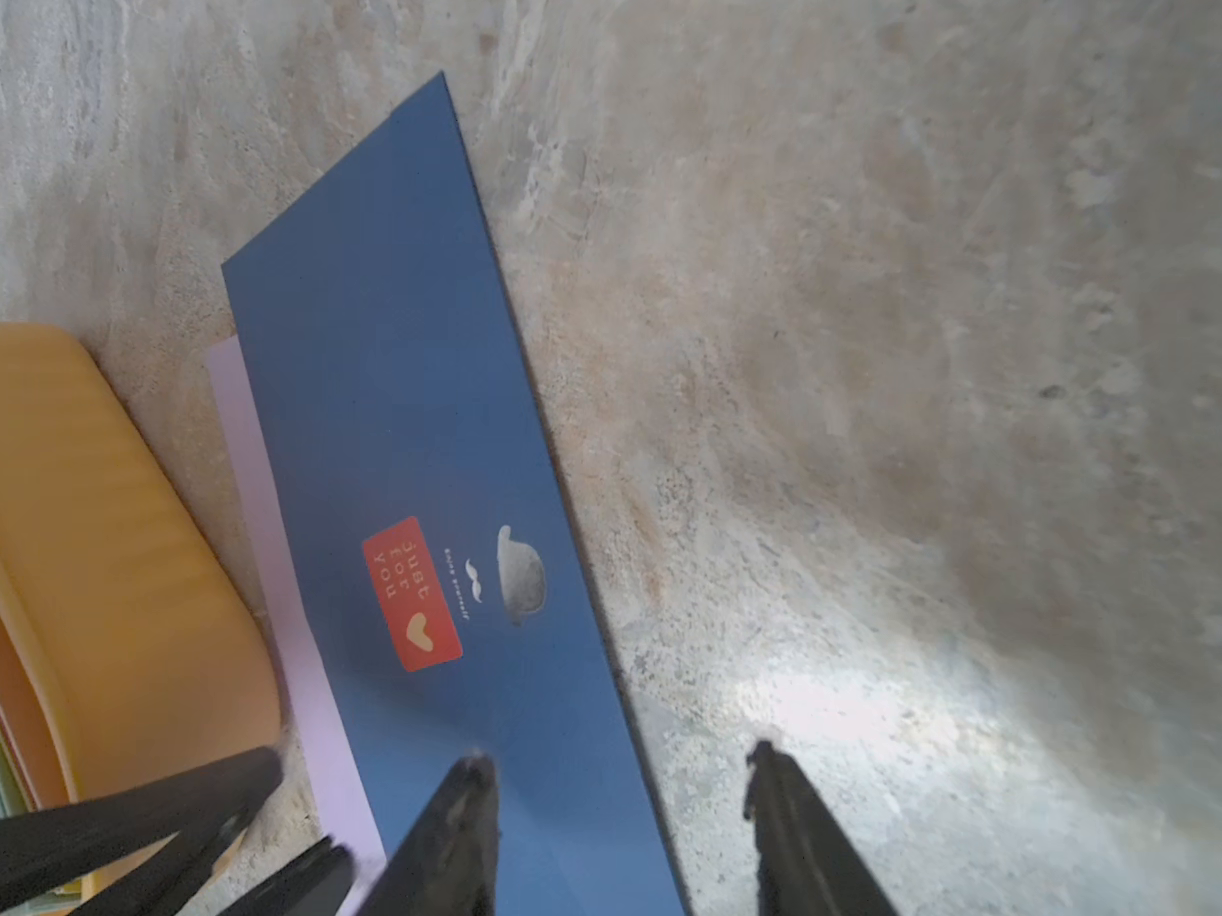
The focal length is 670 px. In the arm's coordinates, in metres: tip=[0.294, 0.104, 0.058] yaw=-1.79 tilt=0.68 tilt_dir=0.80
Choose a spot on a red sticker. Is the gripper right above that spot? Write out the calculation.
Red sticker: pixel (404, 578)
Where the gripper would land: (759, 643)
Offset right in the image ≈ -0.109 m
Offset up in the image ≈ -0.011 m, ignoring height (the point only appears above the landing spot because of the viewpoint)
Image right, in the arm's axes = (cos(yaw), sin(yaw)) = (cos(-1.79), sin(-1.79)) = (-0.217, -0.976)
Image up, in the arm's axes = (-sin(yaw), cos(yaw)) = (0.976, -0.217)
Move = offset right * image right + offset up * image up = -0.109 * (-0.217, -0.976) + (-0.011) * (0.976, -0.217) = (0.013, 0.109) m
Target = tip + move = (0.294, 0.104) + (0.013, 0.109) = (0.307, 0.213) m
Length of the move = sqrt(0.013^2 + 0.109^2) = 0.110 m
Lined up (within 0.02 m)? 0.110 >= 0.02, so no
